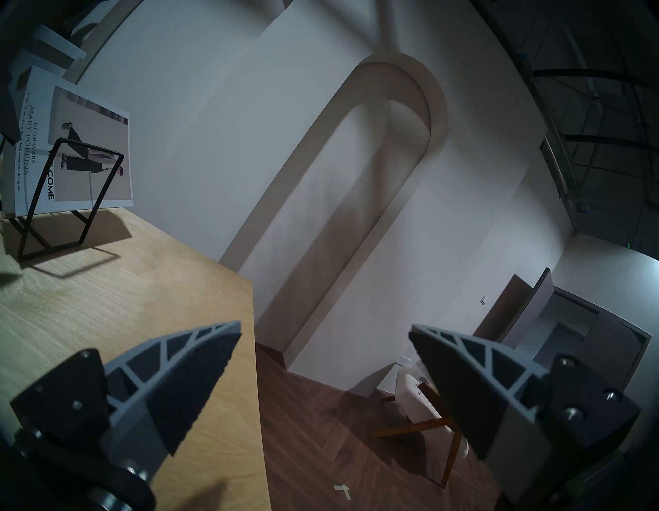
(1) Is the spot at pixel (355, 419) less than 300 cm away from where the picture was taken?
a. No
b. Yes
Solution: b.
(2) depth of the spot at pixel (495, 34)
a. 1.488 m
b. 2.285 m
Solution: a.
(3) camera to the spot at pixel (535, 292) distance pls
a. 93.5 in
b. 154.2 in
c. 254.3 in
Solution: a.
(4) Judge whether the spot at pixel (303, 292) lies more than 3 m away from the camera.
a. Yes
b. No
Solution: b.
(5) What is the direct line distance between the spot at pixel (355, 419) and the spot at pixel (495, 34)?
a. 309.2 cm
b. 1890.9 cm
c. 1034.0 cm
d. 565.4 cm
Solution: a.
